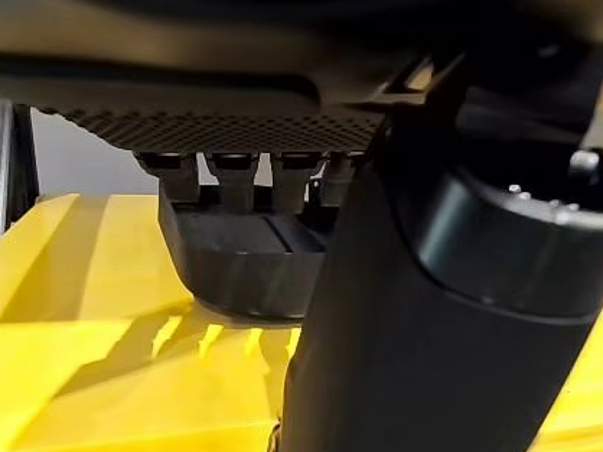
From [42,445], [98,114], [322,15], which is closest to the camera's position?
[322,15]

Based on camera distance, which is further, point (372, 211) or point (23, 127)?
point (23, 127)

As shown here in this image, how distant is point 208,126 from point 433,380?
56 mm

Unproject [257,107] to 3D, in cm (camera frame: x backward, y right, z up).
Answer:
(-6.4, -0.7, 1.7)

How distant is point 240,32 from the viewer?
0.05 meters

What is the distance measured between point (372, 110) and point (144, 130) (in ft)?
0.14

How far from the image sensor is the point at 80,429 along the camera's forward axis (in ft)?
0.40

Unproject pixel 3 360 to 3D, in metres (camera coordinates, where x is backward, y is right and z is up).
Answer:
(-0.141, -0.103, -0.046)

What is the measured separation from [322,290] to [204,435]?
0.272ft

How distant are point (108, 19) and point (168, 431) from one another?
117 millimetres

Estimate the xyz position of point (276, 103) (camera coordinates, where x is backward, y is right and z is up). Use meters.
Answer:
(-0.062, -0.004, 0.017)

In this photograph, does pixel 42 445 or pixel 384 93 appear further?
pixel 42 445

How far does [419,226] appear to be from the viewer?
0.181ft

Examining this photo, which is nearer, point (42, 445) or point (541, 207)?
point (541, 207)

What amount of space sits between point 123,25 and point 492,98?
0.04 metres

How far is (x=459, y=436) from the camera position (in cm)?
6.3

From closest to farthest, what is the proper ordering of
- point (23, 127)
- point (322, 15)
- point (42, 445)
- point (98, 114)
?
point (322, 15)
point (98, 114)
point (42, 445)
point (23, 127)

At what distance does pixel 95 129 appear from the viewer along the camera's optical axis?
8.0 cm

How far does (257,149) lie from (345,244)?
0.04m

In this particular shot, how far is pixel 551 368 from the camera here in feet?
0.19

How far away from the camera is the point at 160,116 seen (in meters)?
0.07

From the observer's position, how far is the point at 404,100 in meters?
0.06

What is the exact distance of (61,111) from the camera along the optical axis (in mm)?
66
